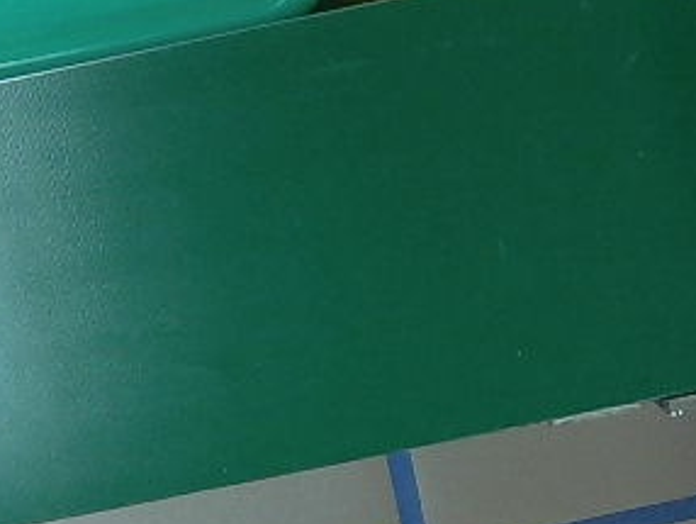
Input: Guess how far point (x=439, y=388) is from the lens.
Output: Roughly 38.7 cm from the viewpoint.
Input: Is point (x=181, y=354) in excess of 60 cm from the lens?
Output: No
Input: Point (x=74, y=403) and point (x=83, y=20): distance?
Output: That's roughly 14.8 cm.
